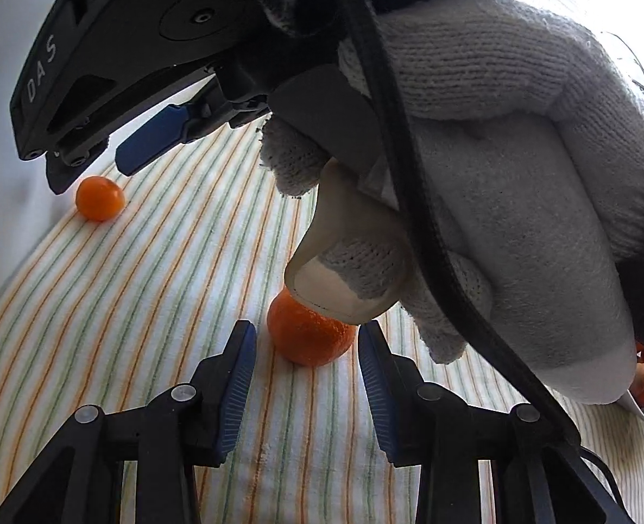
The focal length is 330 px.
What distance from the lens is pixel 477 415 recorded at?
0.072 metres

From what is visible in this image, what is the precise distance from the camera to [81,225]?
0.139 metres

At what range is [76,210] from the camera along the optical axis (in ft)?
0.468

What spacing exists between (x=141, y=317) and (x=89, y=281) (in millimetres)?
32

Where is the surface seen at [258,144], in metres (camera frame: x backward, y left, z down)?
(-0.234, 0.047, -0.087)

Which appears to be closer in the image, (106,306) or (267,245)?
(106,306)

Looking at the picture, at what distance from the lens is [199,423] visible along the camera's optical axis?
0.239 ft

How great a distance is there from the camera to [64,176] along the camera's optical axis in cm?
11.6

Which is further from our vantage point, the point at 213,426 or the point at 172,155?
the point at 172,155

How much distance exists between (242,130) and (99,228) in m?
0.139

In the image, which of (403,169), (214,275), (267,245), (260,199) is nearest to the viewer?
(403,169)

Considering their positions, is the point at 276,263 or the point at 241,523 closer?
the point at 241,523

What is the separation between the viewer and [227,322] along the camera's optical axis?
0.136 meters

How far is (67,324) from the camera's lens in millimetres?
106

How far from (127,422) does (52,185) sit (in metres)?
0.119

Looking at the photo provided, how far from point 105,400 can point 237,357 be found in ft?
0.185

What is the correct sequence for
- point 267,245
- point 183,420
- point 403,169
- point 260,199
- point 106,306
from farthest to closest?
point 260,199 → point 267,245 → point 106,306 → point 183,420 → point 403,169

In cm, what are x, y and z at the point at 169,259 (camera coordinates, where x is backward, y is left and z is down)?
(-14.6, 7.2, -0.1)

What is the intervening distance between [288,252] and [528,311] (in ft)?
0.432

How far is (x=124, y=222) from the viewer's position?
0.150 metres

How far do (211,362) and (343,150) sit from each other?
72mm

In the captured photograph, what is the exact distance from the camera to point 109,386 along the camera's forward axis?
9.9cm

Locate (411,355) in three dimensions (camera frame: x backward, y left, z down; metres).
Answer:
(-0.157, -0.044, 0.047)
